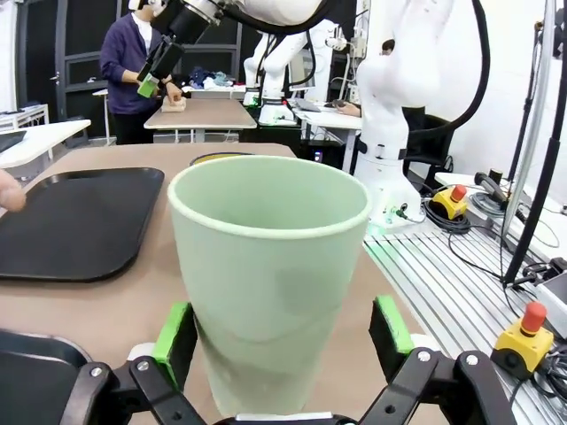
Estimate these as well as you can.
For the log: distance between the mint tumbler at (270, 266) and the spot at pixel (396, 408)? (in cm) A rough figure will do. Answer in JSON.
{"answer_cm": 5}
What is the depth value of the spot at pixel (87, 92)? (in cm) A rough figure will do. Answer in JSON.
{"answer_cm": 376}
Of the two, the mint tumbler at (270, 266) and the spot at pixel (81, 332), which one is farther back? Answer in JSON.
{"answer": "spot at pixel (81, 332)"}
